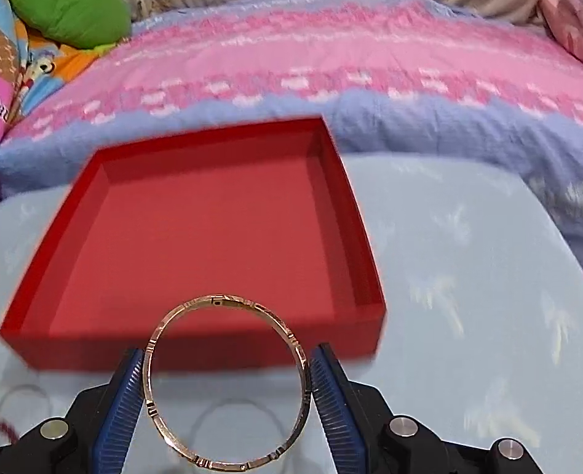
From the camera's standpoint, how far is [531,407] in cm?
18.5

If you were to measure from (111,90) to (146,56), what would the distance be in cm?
18.7

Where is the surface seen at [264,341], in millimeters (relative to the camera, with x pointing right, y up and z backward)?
(-14, -57, -201)

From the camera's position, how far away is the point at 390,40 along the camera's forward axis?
0.647 metres

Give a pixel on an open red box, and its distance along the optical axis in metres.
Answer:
[208,241], 0.310 metres

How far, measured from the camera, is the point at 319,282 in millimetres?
270

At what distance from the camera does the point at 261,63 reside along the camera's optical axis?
556mm

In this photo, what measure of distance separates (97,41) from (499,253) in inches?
36.45

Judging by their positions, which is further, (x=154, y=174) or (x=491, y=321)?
(x=154, y=174)

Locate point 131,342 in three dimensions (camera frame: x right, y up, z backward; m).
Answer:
(-0.088, -0.059, -0.193)

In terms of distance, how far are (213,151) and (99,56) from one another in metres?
0.601

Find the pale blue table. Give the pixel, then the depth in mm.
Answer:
[502,340], 223 mm

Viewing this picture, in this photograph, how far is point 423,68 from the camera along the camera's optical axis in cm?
52.2

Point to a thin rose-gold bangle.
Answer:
(227, 382)

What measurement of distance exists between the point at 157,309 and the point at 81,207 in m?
0.141

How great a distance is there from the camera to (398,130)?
1.343ft

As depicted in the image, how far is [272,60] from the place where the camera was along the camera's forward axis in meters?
0.566

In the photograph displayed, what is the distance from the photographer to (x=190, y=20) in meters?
0.885

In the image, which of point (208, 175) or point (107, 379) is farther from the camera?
point (208, 175)

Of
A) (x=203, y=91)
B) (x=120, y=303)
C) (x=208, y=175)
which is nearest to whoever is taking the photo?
(x=120, y=303)
